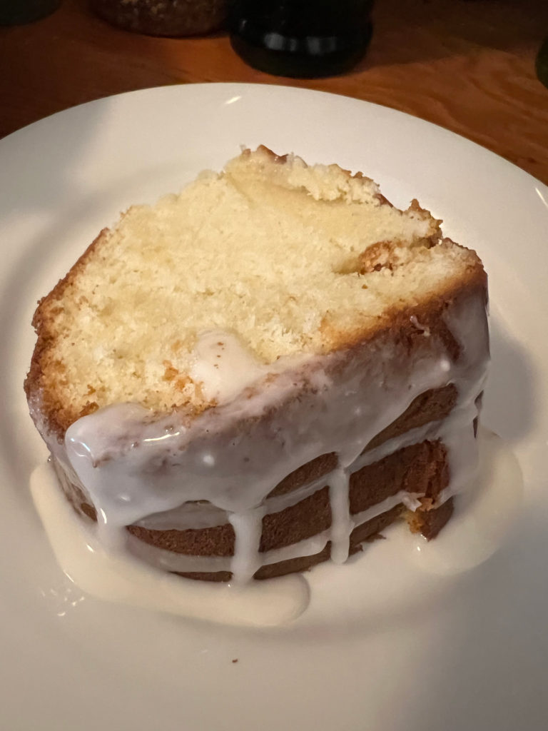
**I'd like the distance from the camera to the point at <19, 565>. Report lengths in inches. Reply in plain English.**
The depth is 7.7 in.

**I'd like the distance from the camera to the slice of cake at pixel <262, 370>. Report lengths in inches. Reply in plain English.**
The depth is 7.3 in.

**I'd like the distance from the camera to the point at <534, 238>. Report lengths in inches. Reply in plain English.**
The depth is 10.1 in.

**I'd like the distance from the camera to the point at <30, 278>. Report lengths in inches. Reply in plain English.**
The depth is 9.9 in.

